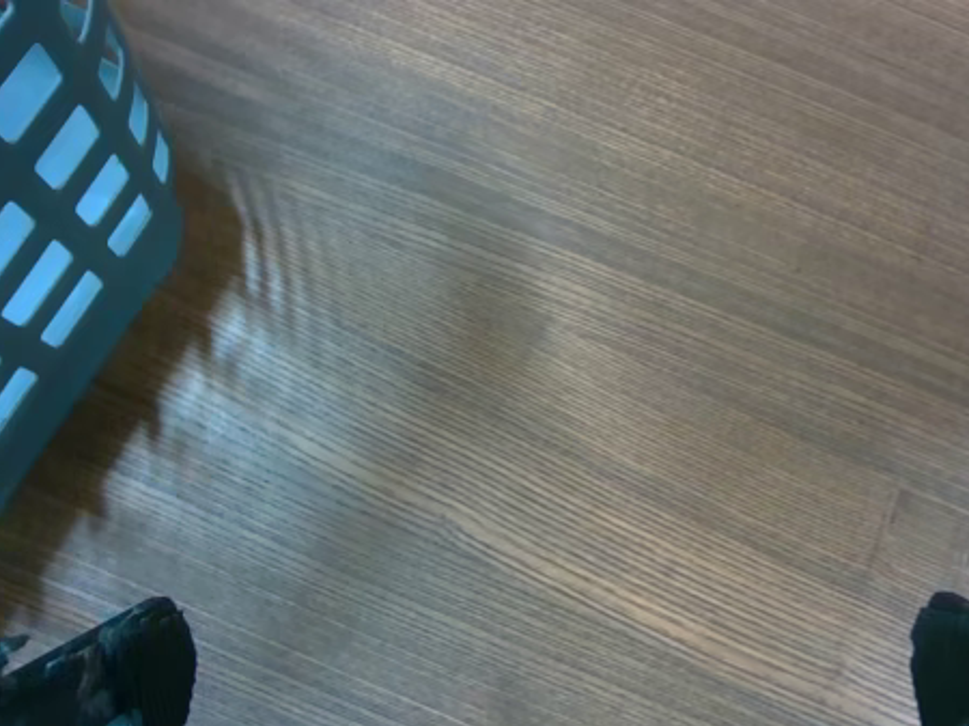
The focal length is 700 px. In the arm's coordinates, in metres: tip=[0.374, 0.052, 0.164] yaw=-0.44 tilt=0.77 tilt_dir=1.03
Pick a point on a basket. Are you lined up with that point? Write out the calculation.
Basket: pixel (22, 207)
Spot straight below the gripper: (507, 618)
Gap right in the image ≈ -0.137 m
Gap up in the image ≈ 0.103 m
Image right, in the arm's axes = (cos(yaw), sin(yaw)) = (cos(-0.44), sin(-0.44)) = (0.905, -0.426)
Image up, in the arm's axes = (-sin(yaw), cos(yaw)) = (0.426, 0.905)
Move = gap right * image right + gap up * image up = -0.137 * (0.905, -0.426) + 0.103 * (0.426, 0.905) = (-0.080, 0.152) m
New position = tip + move = (0.374, 0.052) + (-0.080, 0.152) = (0.294, 0.204) m
Distance to move = sqrt((-0.080)^2 + 0.152^2) = 0.172 m
Lined up (within 0.02 m)? 0.172 >= 0.02, so no
